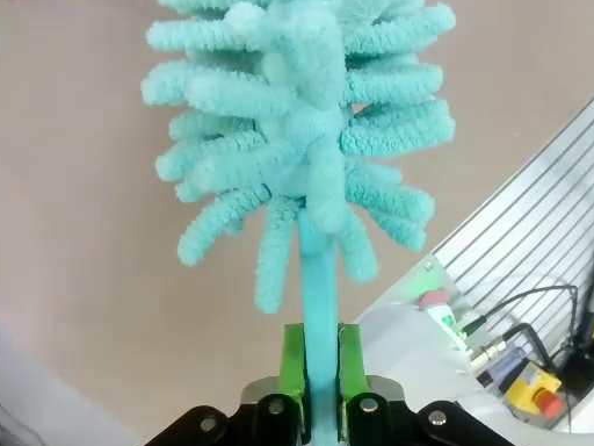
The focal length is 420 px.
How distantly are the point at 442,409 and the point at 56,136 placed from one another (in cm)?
27.1

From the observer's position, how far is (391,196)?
10.7 cm

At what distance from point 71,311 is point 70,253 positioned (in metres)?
0.05

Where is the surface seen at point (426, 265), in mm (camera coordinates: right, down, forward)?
(158, 51, 497)

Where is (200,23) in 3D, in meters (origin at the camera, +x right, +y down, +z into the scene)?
(-0.022, -0.044, 0.085)

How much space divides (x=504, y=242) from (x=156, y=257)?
449 millimetres

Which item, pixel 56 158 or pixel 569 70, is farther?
pixel 569 70

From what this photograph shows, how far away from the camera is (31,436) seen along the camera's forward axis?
4.352ft

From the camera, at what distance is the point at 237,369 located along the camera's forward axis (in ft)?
1.08

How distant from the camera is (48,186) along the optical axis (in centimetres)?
25.5

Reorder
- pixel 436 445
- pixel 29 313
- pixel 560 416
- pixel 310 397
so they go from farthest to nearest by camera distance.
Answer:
pixel 560 416 > pixel 29 313 > pixel 310 397 > pixel 436 445

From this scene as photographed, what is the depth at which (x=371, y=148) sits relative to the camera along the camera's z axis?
9.8 cm

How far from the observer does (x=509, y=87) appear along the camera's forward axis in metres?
0.31

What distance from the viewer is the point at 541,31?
11.64 inches

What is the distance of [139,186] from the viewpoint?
0.888ft

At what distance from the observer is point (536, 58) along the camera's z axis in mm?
302

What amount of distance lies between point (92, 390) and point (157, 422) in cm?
6.4

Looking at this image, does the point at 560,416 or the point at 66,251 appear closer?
the point at 66,251

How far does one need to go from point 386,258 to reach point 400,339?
171 millimetres

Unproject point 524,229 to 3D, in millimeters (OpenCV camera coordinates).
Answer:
(317, 6, 528)

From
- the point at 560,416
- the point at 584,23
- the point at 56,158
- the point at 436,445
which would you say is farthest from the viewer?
the point at 560,416

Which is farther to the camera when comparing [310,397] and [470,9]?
[470,9]

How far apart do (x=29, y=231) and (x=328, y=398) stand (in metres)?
0.25
